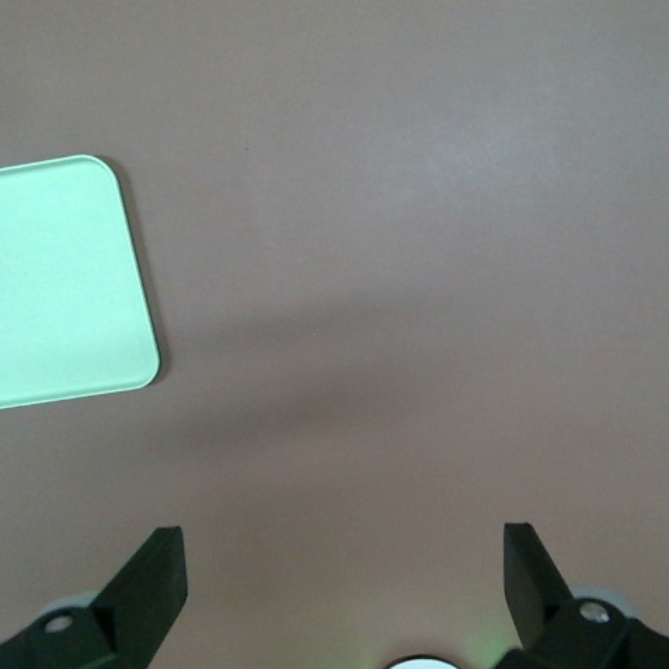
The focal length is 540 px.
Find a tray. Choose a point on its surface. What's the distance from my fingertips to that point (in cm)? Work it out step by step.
Where the fingertips would meet: at (345, 532), depth ≈ 16.4 cm
Tray: at (38, 317), depth ≈ 62.2 cm
Forward = object depth − fingertip depth = 62.2 − 16.4 = 45.8 cm
Right of the fingertips ≈ -38.4 cm
Down from the fingertips ≈ -7.9 cm
Straight-line distance = √(forward² + right² + down²) = √(45.8² + (-38.4)² + (-7.9)²) = 60.3 cm
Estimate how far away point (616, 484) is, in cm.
65.0
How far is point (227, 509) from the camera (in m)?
0.668
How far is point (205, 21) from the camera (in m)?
0.560
